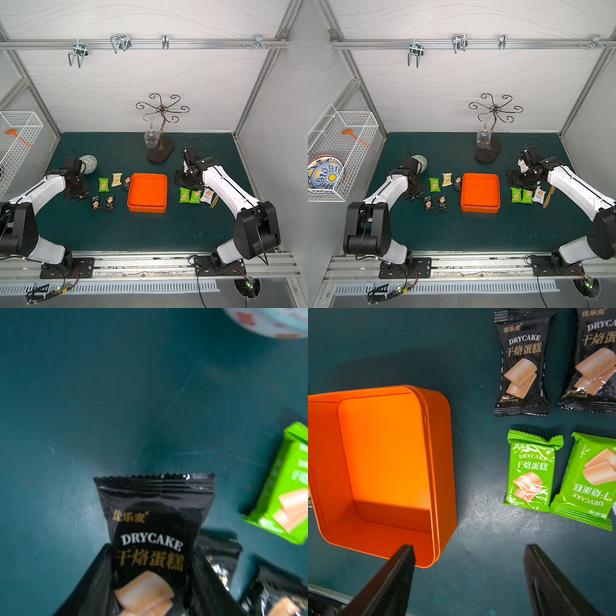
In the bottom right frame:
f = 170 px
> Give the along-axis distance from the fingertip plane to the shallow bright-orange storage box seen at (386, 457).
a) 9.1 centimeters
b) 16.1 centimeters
b) 16.1 centimeters
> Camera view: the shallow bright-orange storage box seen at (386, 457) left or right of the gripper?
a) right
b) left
b) left
